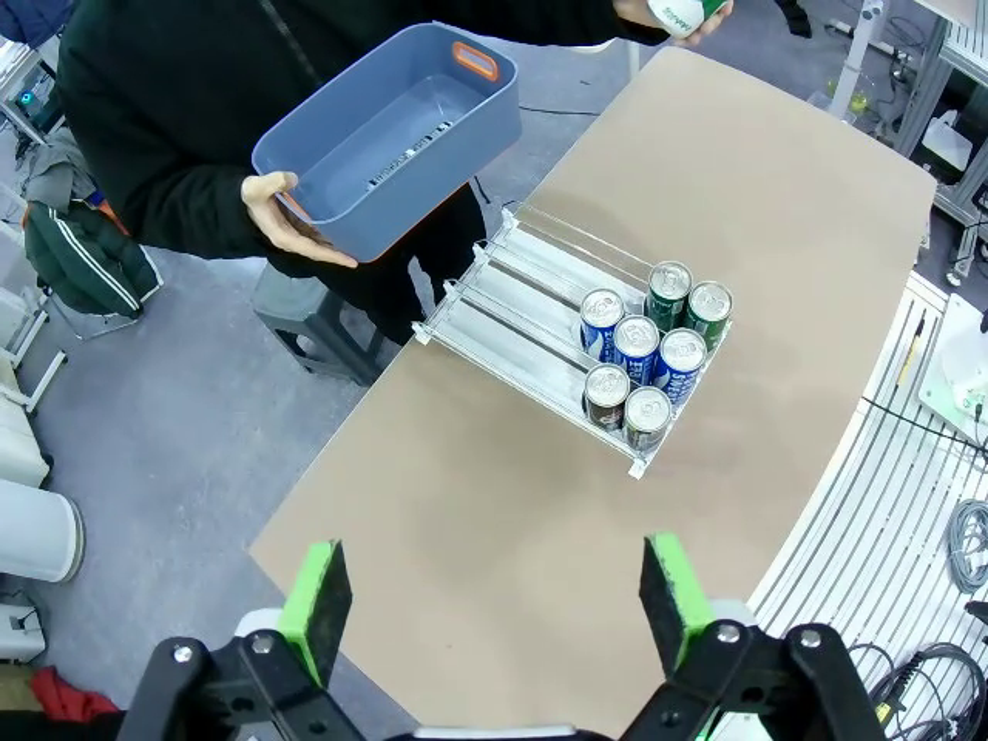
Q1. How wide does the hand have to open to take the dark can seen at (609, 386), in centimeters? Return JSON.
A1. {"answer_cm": 4.9}

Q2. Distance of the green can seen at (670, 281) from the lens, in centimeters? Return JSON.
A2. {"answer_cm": 62.0}

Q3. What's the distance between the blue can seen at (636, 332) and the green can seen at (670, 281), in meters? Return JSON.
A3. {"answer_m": 0.078}

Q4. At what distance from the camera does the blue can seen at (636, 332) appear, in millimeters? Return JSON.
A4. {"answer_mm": 608}

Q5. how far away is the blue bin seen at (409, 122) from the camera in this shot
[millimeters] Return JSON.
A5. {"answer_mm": 658}

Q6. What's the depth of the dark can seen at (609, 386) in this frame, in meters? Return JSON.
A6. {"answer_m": 0.611}

